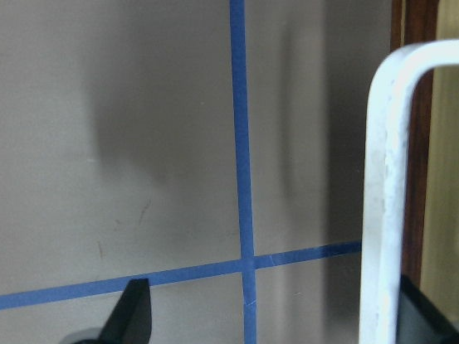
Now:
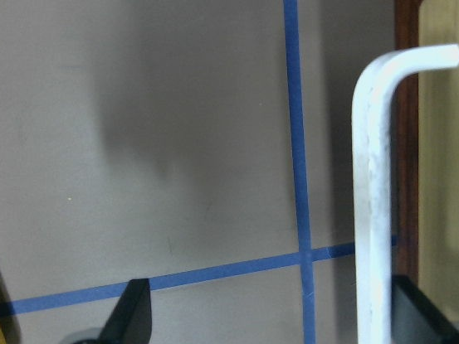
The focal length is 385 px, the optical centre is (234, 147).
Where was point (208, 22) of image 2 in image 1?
[147, 13]
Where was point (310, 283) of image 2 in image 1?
[253, 291]
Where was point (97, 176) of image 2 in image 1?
[20, 173]
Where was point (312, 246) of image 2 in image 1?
[255, 253]
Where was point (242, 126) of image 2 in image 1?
[183, 125]
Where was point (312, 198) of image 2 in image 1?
[256, 203]
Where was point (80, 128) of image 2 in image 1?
[2, 121]
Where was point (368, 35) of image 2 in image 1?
[320, 35]
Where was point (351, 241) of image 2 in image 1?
[295, 249]
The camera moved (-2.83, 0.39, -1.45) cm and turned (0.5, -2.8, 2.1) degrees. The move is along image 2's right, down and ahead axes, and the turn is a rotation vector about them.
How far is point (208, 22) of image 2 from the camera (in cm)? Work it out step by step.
Match in image 1: (147, 13)
Lens distortion: small
Without the rotation = (147, 13) rotated by (-0.5, 2.8, -2.1) degrees = (162, 21)
Parallax in x = 162 − 208 = -46 px
Pixels from centre = 162 − 234 = -72 px
Depth = (focal length × move right − pixels from centre × move ahead) / parallax = (385 × (-2.83) − (-72) × (-1.45)) / (-46) = (-1089.55 − 104.4) / (-46) = -1193.95 / (-46) = 26.0 cm
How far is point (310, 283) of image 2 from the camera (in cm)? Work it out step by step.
Match in image 1: (253, 291)
Lens distortion: small
Without the rotation = (253, 291) rotated by (-0.5, 2.8, -2.1) degrees = (277, 294)
Parallax in x = 277 − 310 = -33 px
Pixels from centre = 277 − 234 = 43 px
Depth = (focal length × move right − pixels from centre × move ahead) / parallax = (385 × (-2.83) − 43 × (-1.45)) / (-33) = (-1089.55 − (-62.35)) / (-33) = -1027.2 / (-33) = 31.1 cm
